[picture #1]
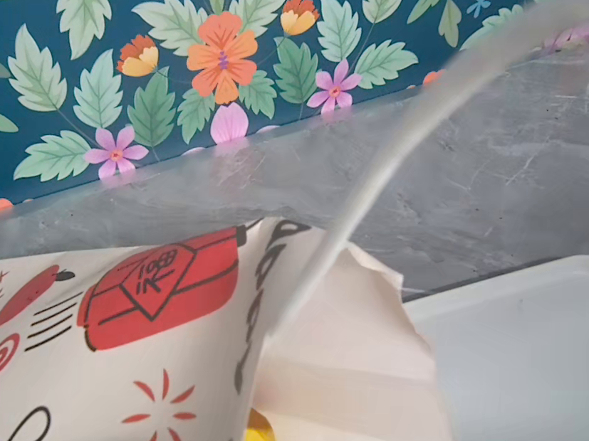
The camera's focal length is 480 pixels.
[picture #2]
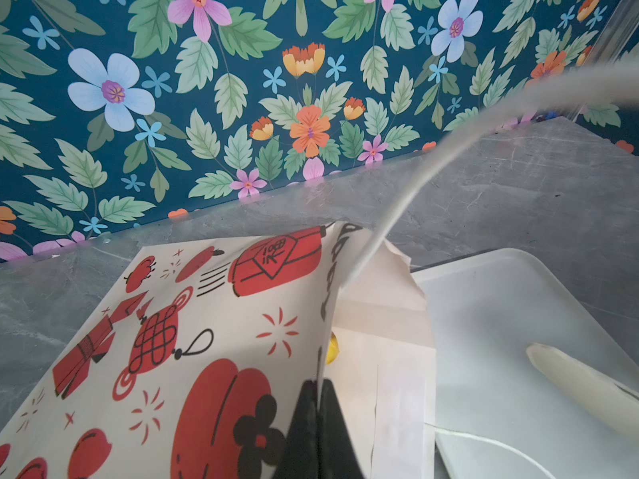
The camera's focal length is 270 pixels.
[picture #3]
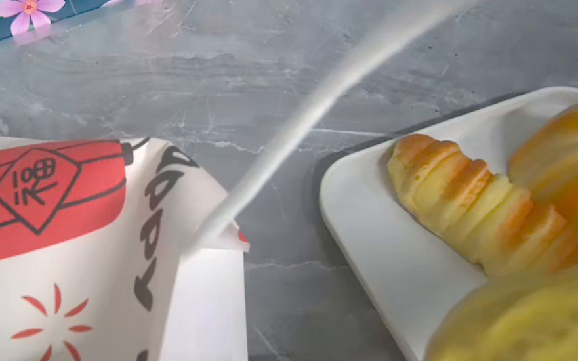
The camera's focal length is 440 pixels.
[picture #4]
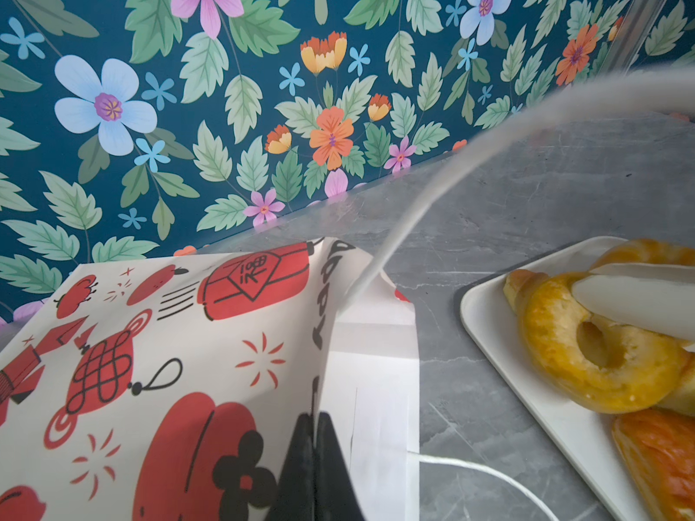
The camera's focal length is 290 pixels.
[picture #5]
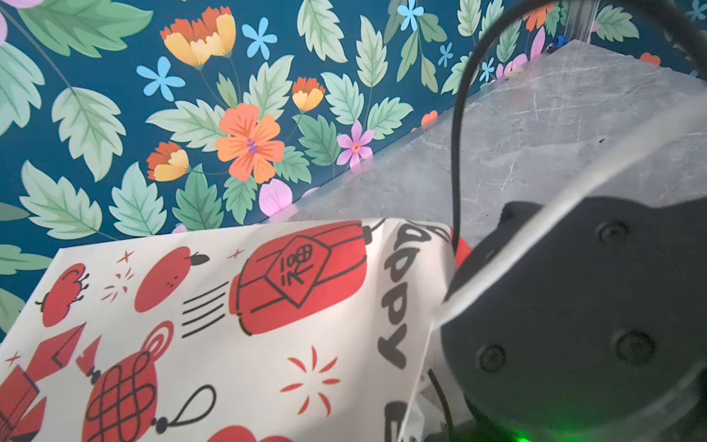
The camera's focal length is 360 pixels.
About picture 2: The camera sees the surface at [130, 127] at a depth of 367 mm.
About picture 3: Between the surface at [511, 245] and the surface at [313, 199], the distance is 103 mm.
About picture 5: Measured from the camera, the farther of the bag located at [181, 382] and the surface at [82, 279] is the surface at [82, 279].
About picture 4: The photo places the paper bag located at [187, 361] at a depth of 133 mm.
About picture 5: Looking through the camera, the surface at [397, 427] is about 97 mm away.
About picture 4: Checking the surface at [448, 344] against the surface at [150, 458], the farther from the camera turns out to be the surface at [448, 344].
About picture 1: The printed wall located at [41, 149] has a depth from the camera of 435 mm.
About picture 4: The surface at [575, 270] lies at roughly 337 mm from the camera.
